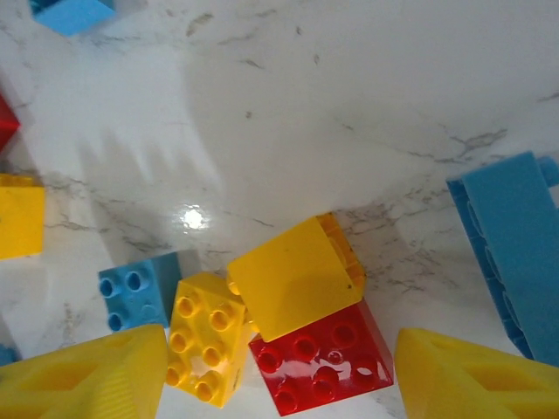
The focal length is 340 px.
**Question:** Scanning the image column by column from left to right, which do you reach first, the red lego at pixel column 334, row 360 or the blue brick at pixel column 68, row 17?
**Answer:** the blue brick

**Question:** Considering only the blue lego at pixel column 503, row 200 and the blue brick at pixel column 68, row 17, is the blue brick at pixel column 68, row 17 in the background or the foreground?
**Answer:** the background

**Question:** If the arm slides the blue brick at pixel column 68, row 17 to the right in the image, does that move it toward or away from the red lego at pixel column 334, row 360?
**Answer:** toward

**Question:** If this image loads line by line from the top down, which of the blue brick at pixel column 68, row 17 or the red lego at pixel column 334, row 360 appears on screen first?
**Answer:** the blue brick

